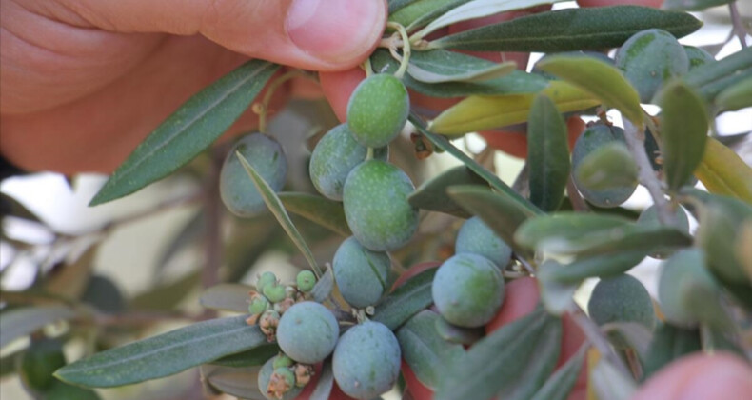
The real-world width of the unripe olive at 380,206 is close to 1.3 centimetres.
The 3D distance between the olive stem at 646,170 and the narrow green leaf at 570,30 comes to 4.1 centimetres.
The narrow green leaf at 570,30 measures 0.7 centimetres across.
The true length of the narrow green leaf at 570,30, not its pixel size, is 5.0 centimetres.
